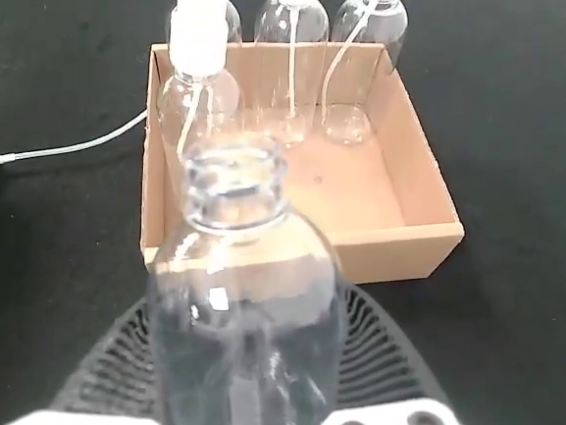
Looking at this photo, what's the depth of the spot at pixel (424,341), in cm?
About 23.4cm
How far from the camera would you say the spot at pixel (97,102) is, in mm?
About 289mm
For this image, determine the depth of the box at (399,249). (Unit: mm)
About 216mm
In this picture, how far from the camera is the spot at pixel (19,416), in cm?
About 20.1cm
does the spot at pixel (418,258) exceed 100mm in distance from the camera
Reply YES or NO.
YES
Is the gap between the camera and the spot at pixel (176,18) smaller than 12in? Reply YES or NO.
YES
